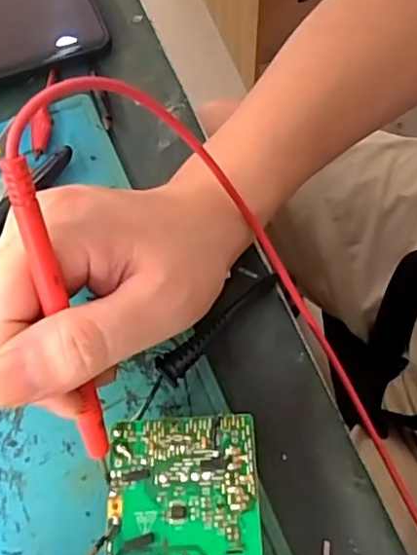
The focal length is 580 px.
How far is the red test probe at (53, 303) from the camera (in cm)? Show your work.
Edge pixels: (10, 159), (103, 460)
Real size ≈ 10.5 cm
Size in the image = sqrt((103 - 10)^2 + (460 - 159)^2) = 315 px
Distance from the camera = focal length * real size / size in the image = 580 * 10.5 / 315 = 19.3 cm
